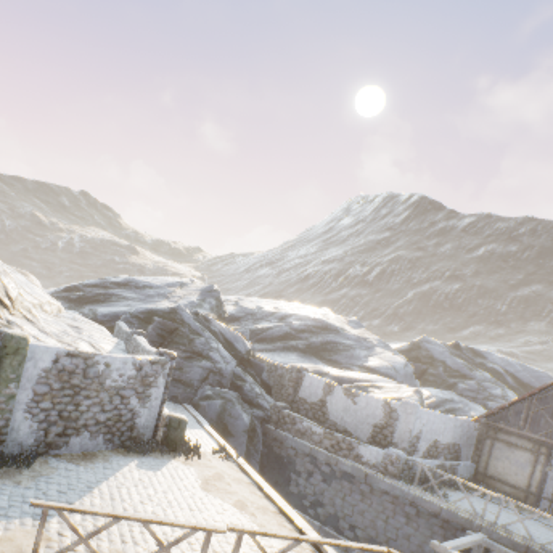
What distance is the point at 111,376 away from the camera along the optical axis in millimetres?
14491

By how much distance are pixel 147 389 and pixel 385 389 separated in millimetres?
17471

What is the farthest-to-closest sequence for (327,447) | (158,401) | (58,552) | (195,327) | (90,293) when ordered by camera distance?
1. (90,293)
2. (195,327)
3. (327,447)
4. (158,401)
5. (58,552)

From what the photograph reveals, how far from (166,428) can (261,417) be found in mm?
9709

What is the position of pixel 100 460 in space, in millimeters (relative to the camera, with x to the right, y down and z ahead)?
(-5026, 5298, 13679)

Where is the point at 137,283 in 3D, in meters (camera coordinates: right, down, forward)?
(-9.73, 0.65, 34.59)

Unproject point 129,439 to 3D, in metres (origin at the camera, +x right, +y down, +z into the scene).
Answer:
(-4.71, 5.27, 15.50)

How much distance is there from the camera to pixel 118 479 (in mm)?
12671

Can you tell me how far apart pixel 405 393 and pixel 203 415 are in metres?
11.9

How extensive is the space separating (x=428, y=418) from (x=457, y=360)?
22.0 m

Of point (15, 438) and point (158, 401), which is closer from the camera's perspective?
point (15, 438)

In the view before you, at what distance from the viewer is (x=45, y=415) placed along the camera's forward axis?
1266 cm

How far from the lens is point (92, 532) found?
7.90 m

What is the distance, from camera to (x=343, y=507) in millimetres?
21853

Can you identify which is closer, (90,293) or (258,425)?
(258,425)

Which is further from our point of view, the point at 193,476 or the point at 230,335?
the point at 230,335

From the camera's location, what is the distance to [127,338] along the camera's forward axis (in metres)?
23.0

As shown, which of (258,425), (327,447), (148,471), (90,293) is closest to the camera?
(148,471)

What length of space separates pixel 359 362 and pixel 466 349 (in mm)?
13594

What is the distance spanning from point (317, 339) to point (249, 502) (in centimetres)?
2406

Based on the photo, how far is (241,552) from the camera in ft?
35.3

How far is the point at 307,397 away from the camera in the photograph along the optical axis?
25.9 m

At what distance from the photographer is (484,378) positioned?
4266 cm
